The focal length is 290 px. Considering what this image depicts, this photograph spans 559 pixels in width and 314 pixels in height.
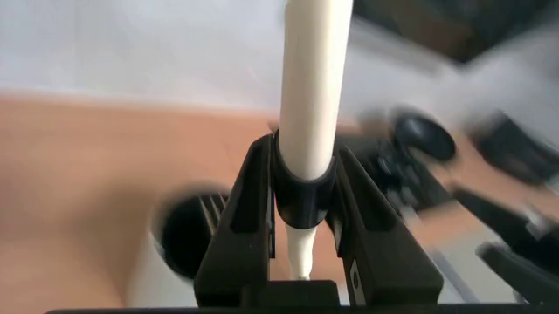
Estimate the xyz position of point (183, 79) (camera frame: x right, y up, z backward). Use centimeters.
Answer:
(-24.7, 20.7, -73.3)

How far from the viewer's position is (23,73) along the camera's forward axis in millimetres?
570

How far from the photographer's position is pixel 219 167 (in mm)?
708

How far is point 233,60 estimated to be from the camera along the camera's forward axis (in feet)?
2.468

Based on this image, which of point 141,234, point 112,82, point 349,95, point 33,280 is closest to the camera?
point 33,280

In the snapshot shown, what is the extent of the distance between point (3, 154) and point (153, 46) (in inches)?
13.68

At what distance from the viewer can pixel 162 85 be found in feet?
2.360

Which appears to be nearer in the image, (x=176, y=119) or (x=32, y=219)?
(x=32, y=219)

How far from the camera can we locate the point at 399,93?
117.6 cm

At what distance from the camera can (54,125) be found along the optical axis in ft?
1.879

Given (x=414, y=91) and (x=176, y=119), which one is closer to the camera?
(x=176, y=119)

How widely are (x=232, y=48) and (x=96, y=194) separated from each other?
45.8 cm

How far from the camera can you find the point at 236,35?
2.295ft

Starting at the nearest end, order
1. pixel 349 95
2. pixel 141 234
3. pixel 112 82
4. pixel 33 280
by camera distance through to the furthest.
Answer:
pixel 33 280, pixel 141 234, pixel 112 82, pixel 349 95

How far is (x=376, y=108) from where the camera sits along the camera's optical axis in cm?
121.4

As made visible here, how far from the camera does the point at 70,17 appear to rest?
0.532 meters

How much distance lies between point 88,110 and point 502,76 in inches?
53.13

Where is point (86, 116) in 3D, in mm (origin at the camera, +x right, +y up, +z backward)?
(-429, 97, -625)

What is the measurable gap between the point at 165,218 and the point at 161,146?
37.9 cm

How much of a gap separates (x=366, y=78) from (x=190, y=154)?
687 millimetres

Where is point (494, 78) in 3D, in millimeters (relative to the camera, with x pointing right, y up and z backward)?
(806, 307, -1056)

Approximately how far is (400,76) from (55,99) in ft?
3.564

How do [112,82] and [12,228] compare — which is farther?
[112,82]
